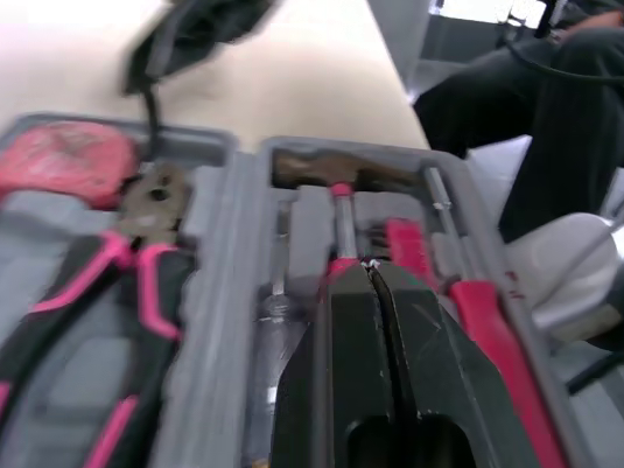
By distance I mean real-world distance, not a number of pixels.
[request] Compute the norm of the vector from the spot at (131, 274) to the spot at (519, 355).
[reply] About 15 centimeters apart.
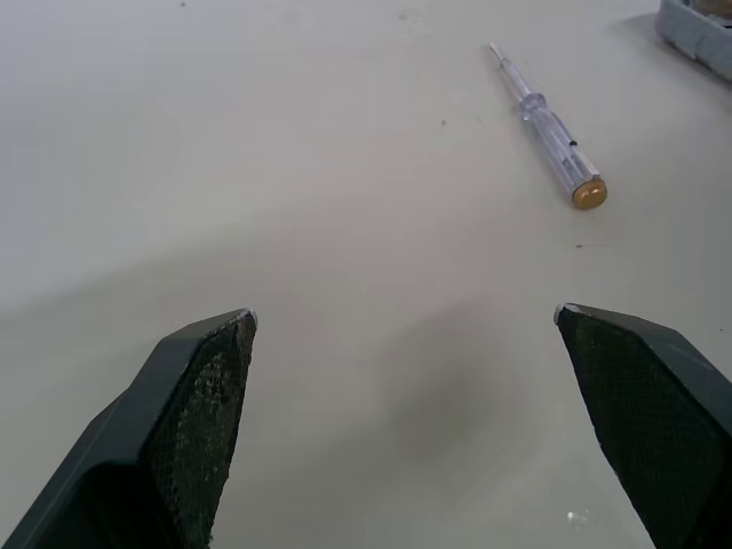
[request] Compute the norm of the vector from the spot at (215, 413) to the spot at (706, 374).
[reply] About 8 centimeters apart.
